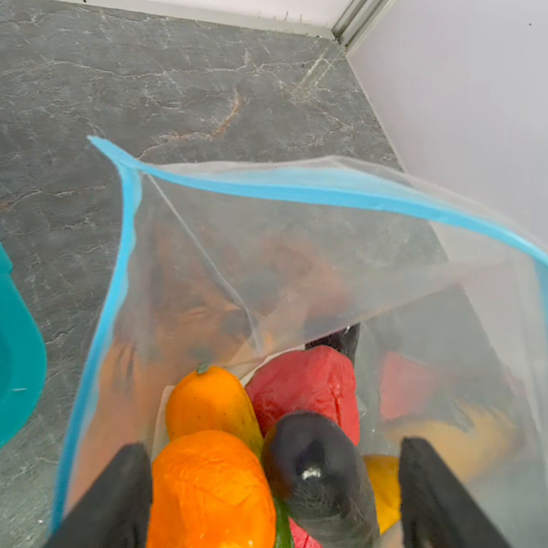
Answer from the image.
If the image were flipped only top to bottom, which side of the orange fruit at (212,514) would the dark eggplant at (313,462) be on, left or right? right
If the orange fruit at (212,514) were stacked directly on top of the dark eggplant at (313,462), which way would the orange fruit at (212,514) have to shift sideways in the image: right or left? right
